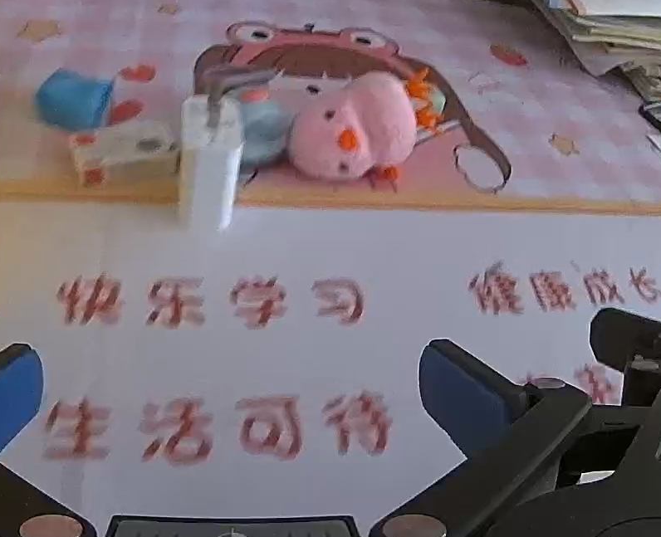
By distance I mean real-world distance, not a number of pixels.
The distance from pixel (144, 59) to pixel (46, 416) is 11.1in.
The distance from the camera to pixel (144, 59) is 16.0in.
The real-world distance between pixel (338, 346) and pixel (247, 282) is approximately 2.1in.
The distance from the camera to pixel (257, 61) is 17.0in.
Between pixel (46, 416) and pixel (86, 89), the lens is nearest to pixel (46, 416).
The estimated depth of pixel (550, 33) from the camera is 24.2in.
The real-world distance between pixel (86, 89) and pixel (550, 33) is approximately 19.9in.
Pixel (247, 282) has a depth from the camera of 11.3in.
